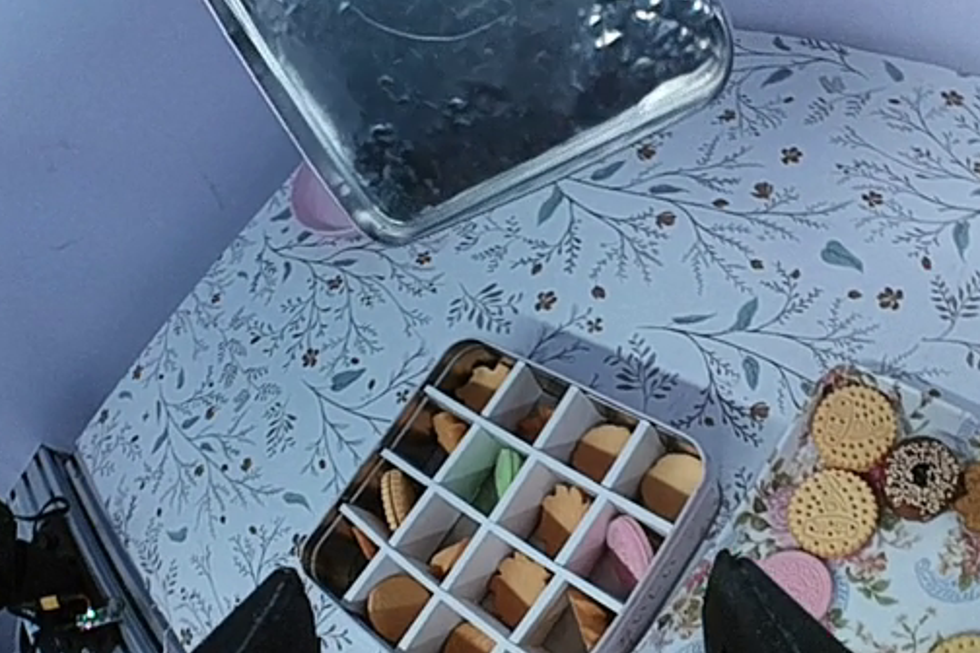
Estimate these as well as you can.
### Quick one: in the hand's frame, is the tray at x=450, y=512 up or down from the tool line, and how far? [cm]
It's 19.4 cm down.

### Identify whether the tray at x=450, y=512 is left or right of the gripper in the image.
Left for the tray at x=450, y=512.

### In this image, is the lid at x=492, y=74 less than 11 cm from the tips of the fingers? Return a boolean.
false

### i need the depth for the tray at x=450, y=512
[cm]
Close to 35.8 cm.

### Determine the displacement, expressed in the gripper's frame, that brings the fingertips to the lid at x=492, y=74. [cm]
Go 0.4 cm left, 4.9 cm up and 17.4 cm forward.

